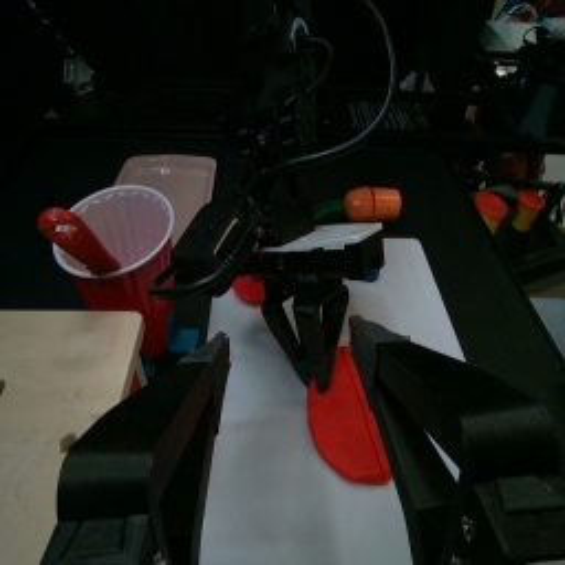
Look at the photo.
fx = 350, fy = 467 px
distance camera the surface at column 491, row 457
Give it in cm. Around 7.1 cm.
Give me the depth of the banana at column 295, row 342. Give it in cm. I can't spot any banana.
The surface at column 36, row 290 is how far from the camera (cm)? The surface at column 36, row 290 sits about 42.7 cm away.
